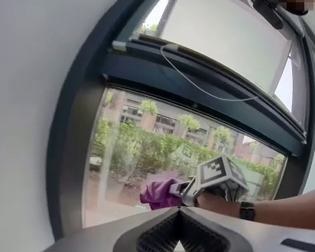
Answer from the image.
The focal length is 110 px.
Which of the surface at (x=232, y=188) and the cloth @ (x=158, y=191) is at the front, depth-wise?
the surface at (x=232, y=188)
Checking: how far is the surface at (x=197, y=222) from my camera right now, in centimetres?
6.0 centimetres
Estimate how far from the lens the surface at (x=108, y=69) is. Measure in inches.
10.2 inches
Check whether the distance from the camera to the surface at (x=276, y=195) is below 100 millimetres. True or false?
false
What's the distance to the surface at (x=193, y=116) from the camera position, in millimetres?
347 millimetres
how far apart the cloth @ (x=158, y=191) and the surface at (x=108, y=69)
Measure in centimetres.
33.3 centimetres
